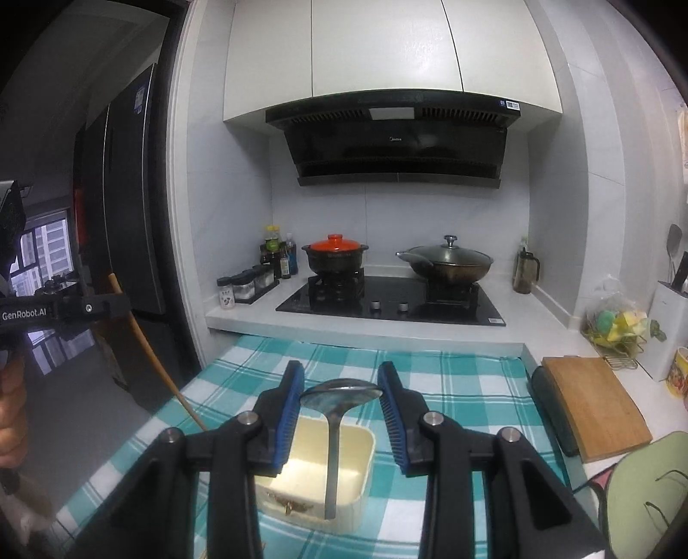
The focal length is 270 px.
Operator: Depth estimate for the metal spoon at [337, 413], please. I need it in inches.
Robot: The range from the camera to the metal spoon at [337, 413] is 4.2 inches.
Operator: Which is the more faraway one, the checked desk at [468, 387] or pixel [393, 357]?
Robot: Comparing pixel [393, 357] and the checked desk at [468, 387], the more distant object is pixel [393, 357].
Operator: What's the camera's distance to pixel [487, 221]? I need it in inches.
Robot: The depth of pixel [487, 221] is 40.2 inches.
Operator: Verify: pixel [312, 471] has smaller depth from the camera than pixel [234, 186]. Write 1 for yes and 0 for no.
Robot: 1
Operator: Depth of pixel [515, 407] from the viewer? I need it in inches.
Robot: From the lens, pixel [515, 407] is about 17.8 inches away.
Operator: Distance between the metal spoon at [337, 413] and the checked desk at [468, 387] please
I need it in inches.
Robot: The distance from the metal spoon at [337, 413] to the checked desk at [468, 387] is 21.8 inches.
Operator: Which is further off, pixel [415, 243] or pixel [324, 99]?
Robot: Of the pair pixel [415, 243] and pixel [324, 99], the one farther out is pixel [415, 243].
